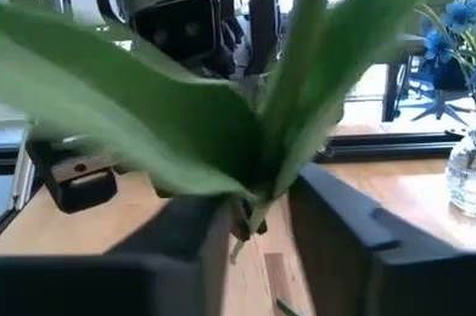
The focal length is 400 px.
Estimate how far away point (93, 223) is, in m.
0.502
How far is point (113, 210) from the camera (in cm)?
53.0
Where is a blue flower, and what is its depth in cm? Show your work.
Pixel: (460, 16)
Opposite edges: (457, 32), (463, 2)
Apparent size = sqrt((463 - 457)^2 + (32 - 2)^2) = 31 px
Real size: about 3.4 cm
Distance from the camera = focal length * real size / apparent size = 400 * 3.4 / 31 = 43.9 cm
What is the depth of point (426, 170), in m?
0.619
